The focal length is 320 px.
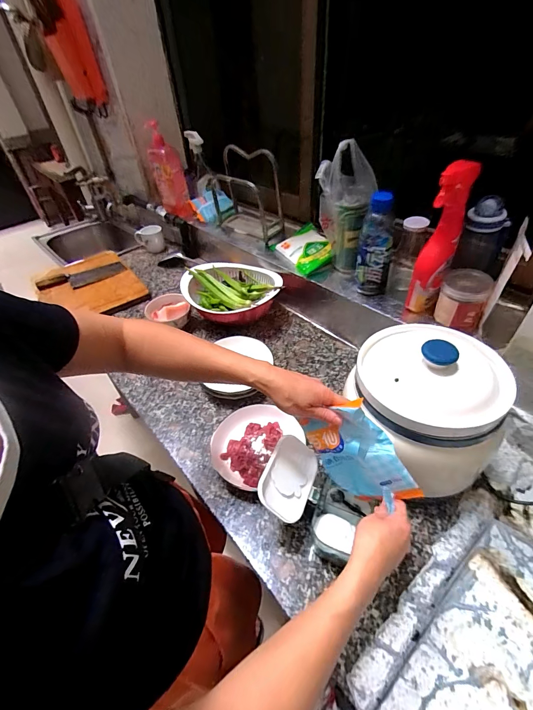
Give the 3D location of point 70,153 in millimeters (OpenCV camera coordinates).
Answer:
(-897, -922, 1478)

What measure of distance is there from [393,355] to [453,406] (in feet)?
0.368

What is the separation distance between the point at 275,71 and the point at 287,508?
4.250ft

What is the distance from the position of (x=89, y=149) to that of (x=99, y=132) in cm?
22.0

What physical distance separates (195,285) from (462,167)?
2.112 ft

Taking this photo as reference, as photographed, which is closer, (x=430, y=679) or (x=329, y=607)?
(x=329, y=607)

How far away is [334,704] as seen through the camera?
1.273ft

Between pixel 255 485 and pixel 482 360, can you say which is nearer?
pixel 482 360

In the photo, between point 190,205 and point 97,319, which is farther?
point 190,205

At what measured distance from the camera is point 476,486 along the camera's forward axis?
541mm

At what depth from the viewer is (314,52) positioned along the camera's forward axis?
0.860 meters

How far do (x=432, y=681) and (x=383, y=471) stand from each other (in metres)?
0.257

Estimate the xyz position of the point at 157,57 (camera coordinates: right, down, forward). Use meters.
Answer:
(-0.347, -0.950, 1.029)

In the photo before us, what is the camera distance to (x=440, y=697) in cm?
38.6

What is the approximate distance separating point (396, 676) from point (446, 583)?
131 millimetres

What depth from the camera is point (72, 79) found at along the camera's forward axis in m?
1.046

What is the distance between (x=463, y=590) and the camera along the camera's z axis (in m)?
0.457

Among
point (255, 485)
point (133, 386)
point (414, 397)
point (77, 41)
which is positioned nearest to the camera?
point (414, 397)

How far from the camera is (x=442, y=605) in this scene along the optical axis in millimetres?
446

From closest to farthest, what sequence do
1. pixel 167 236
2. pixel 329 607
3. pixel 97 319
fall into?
pixel 329 607
pixel 97 319
pixel 167 236

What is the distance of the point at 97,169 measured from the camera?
143.3 centimetres

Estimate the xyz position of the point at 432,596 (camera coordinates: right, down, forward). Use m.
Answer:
(0.227, 0.331, 0.441)

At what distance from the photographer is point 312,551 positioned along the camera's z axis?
49.0 centimetres
